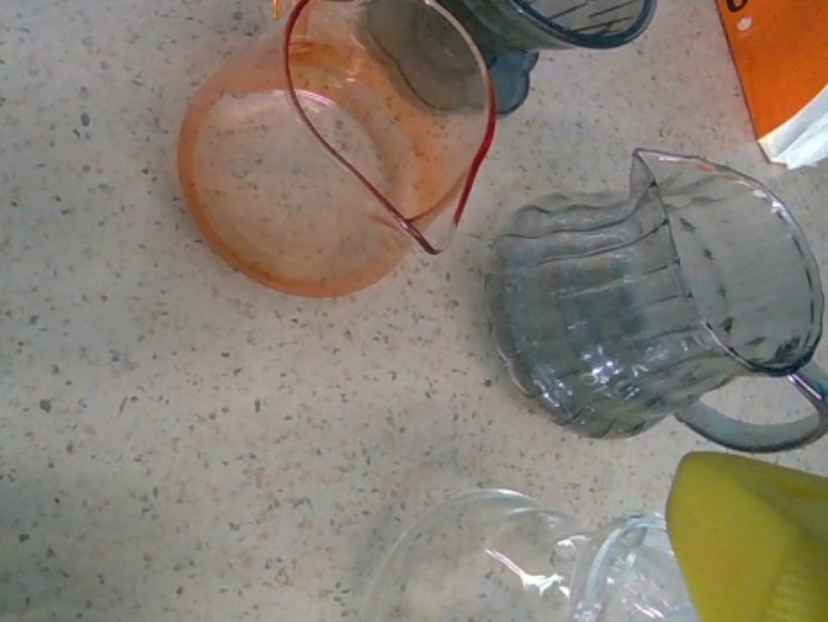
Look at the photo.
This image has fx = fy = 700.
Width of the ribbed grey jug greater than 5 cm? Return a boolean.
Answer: true
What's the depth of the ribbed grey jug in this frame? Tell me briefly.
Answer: About 23.5 cm.
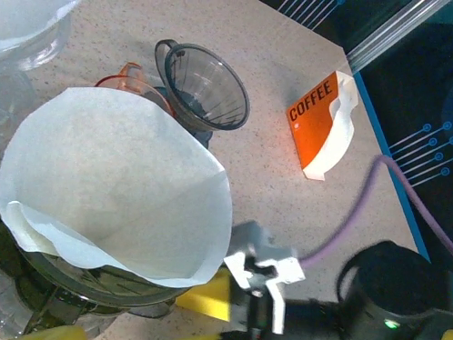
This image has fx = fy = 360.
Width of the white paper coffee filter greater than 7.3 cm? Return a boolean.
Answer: true
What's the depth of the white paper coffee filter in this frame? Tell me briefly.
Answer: About 20.4 cm.
